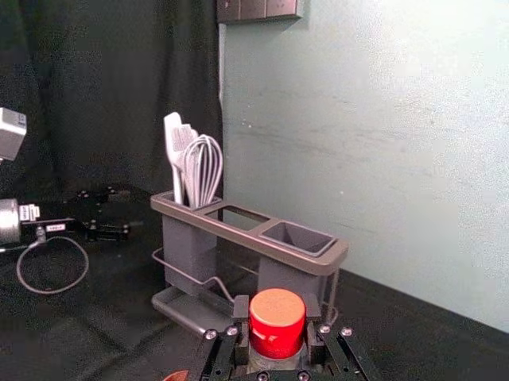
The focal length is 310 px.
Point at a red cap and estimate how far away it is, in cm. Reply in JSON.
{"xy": [277, 317], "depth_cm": 12.0}
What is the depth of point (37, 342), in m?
0.365
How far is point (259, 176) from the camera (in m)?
0.993
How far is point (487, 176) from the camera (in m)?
0.640
